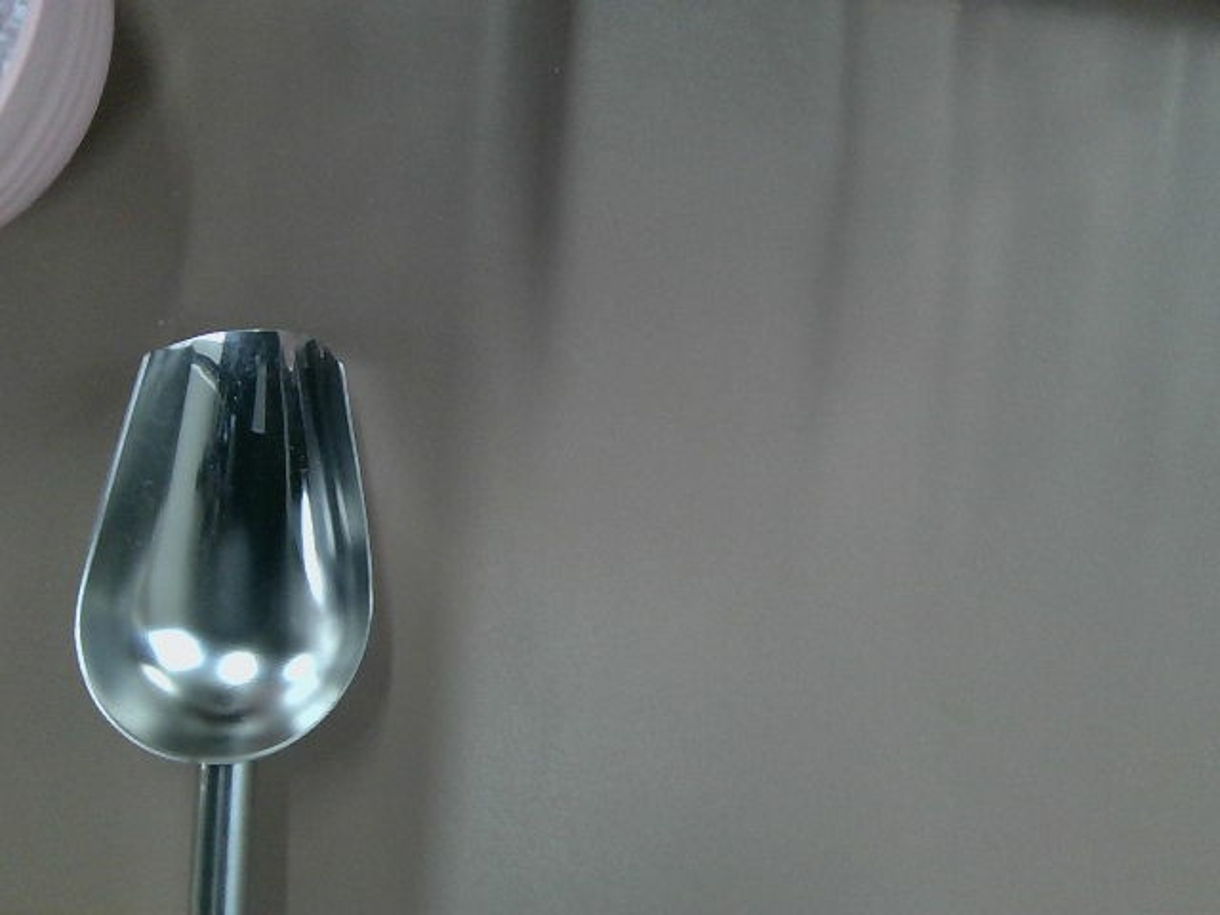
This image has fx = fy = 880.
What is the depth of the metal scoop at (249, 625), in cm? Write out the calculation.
Physical size: about 9.7 cm
Edge pixels: (80, 583), (363, 654)
Size in the image = sqrt((363 - 80)^2 + (654 - 583)^2) = 292 px
Depth = focal length * physical size / size in the image = 880 * 9.7 / 292 = 29.2 cm
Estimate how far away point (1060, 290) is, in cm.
33.5
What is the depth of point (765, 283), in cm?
33.2
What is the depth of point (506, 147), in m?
0.326
